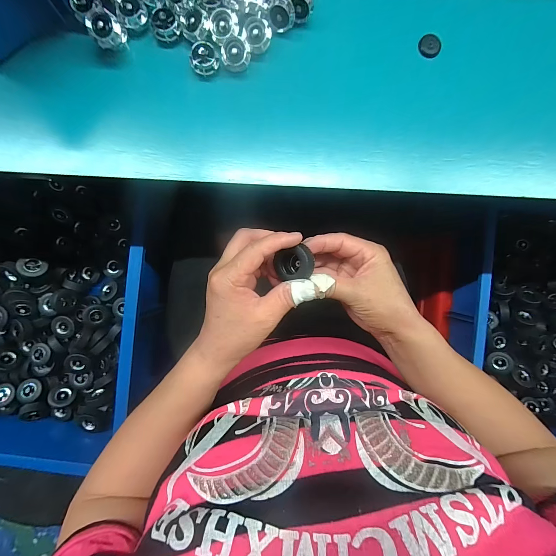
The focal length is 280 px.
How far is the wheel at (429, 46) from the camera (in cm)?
27.1
